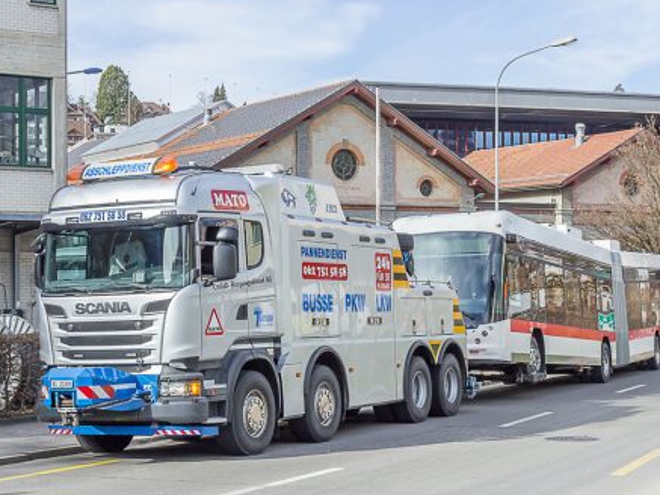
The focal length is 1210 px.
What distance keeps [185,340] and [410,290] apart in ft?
20.0

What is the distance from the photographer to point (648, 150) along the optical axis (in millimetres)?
57148

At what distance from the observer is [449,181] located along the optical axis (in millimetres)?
45686

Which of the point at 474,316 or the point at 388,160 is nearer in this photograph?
the point at 474,316

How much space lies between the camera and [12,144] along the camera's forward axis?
2671 cm

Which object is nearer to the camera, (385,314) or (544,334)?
(385,314)

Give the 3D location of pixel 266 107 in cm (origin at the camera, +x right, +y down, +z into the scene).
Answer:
(-240, -528, 4581)

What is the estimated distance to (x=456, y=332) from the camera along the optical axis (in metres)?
20.9

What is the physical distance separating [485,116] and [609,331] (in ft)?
163

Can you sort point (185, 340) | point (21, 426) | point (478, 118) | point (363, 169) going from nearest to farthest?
point (185, 340) → point (21, 426) → point (363, 169) → point (478, 118)

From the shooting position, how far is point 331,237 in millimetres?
17049

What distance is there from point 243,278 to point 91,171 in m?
2.40

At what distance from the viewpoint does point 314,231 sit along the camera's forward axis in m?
16.6

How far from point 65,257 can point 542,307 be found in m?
13.1

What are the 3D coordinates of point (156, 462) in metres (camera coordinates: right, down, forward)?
(-2.11, 2.62, 14.71)

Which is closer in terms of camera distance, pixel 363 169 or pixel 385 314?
pixel 385 314

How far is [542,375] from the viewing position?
24973mm

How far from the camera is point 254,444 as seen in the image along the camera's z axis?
15.0 m

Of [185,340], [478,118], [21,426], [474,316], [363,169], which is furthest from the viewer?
[478,118]

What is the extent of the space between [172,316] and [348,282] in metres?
4.14

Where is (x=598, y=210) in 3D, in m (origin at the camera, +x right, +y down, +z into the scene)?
(13.38, -1.84, 60.06)

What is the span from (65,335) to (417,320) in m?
6.72

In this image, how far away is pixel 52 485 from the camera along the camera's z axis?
12.8 meters
